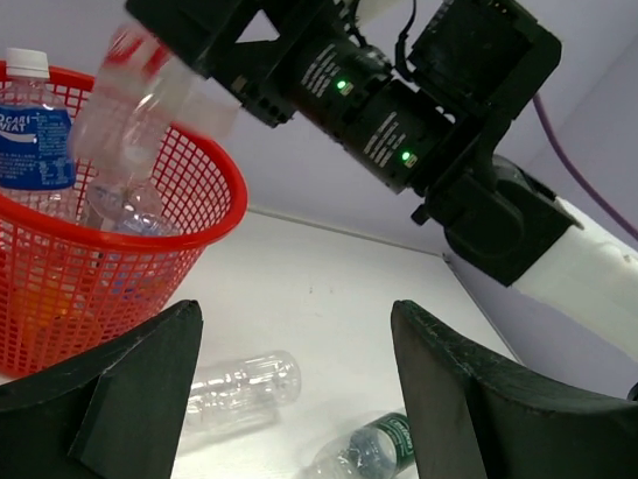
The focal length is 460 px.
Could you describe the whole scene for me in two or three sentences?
A red mesh basket holding plastic bottles sits on the left of a white table, and a black and white robot arm reaches in from the upper right with a blurred, clear object by its gripper. Two clear bottles lie on the table, and two dark gripper fingers frame the bottom of the view. The wall behind is plain and pale.

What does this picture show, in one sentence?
A robot arm is working at a white table with a red plastic basket of bottles, while more bottles lie on the tabletop.

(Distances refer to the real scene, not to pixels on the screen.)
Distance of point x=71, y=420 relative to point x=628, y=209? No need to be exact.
~1.00 m

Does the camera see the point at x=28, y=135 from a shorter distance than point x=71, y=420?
no

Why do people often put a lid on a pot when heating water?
A lid keeps the heat in, so the water boils faster.

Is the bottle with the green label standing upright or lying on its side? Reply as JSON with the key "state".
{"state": "lying on its side"}

